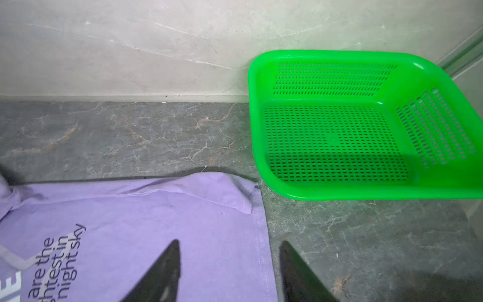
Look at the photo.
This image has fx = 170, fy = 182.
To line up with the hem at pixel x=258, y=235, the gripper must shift right.
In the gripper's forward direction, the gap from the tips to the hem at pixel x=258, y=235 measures 13.2 cm.
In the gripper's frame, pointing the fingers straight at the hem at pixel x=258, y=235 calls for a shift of 4.7 cm right and 15.9 cm down.
